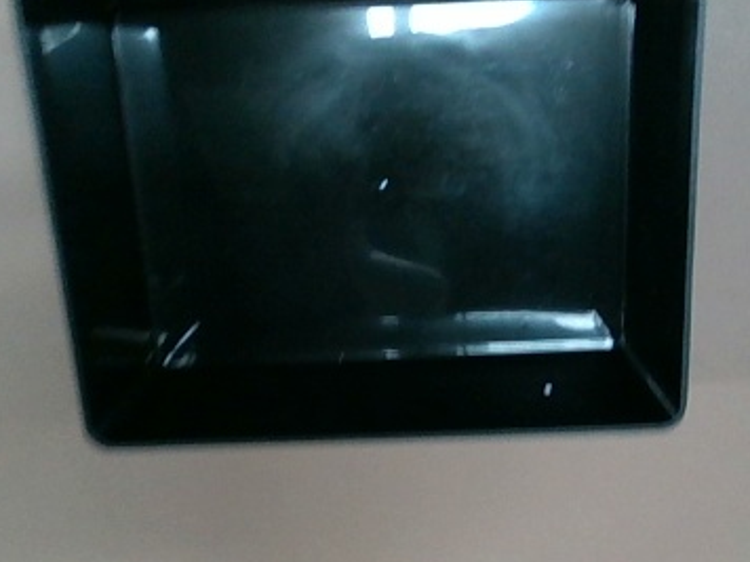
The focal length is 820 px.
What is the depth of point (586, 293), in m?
0.52
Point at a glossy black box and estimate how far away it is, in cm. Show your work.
Location: (666, 188)
Endpoints: (48, 209), (694, 186)
Apparent size = √((694 − 48)² + (209 − 186)²) = 646 px
Physical size ≈ 32.7 cm
Depth = focal length × physical size / apparent size = 820 × 32.7 / 646 = 41.5 cm
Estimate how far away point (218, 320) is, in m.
0.53
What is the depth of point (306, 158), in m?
0.50
